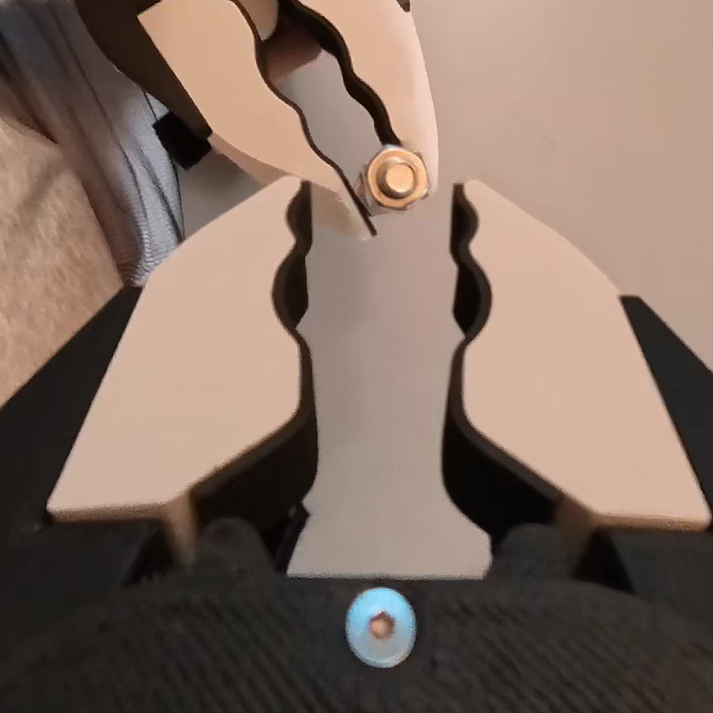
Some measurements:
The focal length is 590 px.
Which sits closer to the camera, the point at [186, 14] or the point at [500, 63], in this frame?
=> the point at [186, 14]
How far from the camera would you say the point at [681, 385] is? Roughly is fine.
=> approx. 8 cm
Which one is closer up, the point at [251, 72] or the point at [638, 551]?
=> the point at [638, 551]
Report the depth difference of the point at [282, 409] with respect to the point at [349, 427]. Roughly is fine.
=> approx. -21 cm
